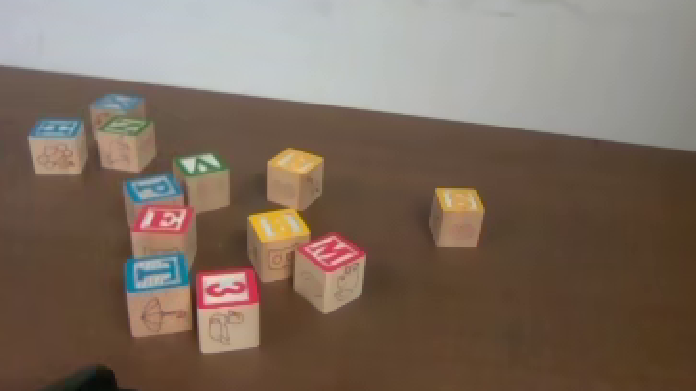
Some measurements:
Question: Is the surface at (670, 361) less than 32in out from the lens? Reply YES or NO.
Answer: YES

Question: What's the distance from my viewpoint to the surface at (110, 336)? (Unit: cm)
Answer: 34.4cm

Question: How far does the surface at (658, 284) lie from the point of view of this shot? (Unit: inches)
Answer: 16.2in

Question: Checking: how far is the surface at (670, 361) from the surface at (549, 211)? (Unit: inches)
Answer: 6.4in

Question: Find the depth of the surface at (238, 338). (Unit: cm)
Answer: 33.6cm

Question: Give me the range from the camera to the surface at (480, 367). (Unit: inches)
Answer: 13.3in

